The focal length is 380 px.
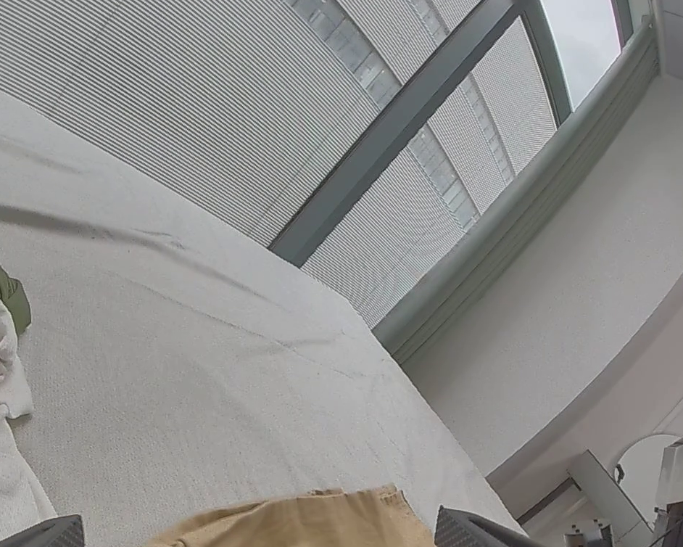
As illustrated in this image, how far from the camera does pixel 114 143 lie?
989mm

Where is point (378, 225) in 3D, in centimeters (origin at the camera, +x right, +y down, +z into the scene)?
(16.0, -20.9, 166.4)

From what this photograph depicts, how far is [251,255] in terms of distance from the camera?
107.6 cm

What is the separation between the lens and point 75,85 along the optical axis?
33.30 inches

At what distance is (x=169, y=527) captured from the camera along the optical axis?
0.20 m

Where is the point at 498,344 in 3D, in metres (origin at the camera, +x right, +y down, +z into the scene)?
(0.852, 0.356, 1.985)

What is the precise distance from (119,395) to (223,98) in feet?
3.67

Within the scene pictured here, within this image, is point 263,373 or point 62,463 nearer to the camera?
point 62,463

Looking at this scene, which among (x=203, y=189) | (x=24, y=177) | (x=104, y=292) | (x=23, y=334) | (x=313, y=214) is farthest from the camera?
(x=313, y=214)

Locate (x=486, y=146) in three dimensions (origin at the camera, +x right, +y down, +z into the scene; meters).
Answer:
(0.696, -0.602, 1.764)

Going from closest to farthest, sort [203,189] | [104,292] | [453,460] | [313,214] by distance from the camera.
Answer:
[104,292]
[453,460]
[203,189]
[313,214]

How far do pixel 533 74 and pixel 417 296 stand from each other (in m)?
1.25

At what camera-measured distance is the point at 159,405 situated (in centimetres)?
30.4

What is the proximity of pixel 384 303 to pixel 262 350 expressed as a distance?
4.662 feet

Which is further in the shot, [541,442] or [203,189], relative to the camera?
[541,442]

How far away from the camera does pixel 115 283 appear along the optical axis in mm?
401

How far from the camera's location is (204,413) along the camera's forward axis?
34.6 centimetres

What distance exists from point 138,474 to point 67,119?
1084 mm

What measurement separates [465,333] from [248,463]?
1940 mm

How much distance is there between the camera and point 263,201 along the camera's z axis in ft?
4.67

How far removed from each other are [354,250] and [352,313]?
0.30 m

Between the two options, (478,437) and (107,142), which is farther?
(478,437)

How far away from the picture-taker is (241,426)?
0.38 m
